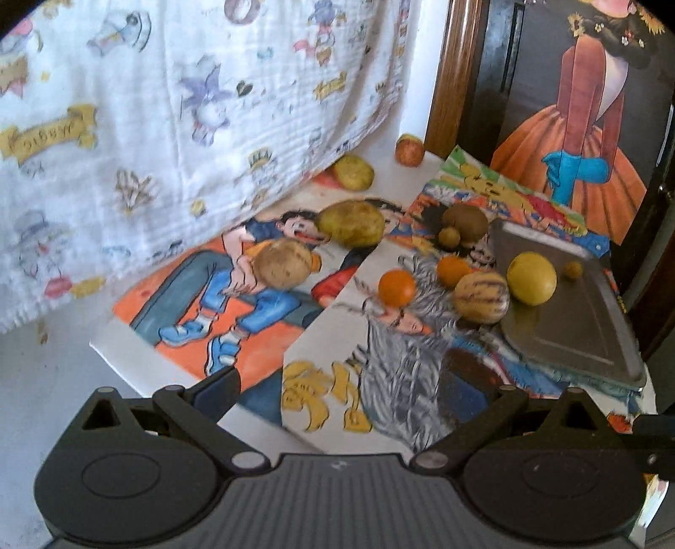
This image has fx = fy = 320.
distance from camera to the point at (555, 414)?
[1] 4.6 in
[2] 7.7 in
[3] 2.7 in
[3] 2.7 in
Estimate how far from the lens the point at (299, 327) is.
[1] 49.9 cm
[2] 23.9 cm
[2] 23.9 cm
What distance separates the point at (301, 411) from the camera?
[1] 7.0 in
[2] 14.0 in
[1] 7.0 in
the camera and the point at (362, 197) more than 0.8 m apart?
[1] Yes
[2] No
[2] No
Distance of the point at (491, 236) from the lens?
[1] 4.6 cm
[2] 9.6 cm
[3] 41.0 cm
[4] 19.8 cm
[3] 41.0 cm
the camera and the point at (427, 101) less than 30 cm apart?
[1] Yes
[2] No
[2] No
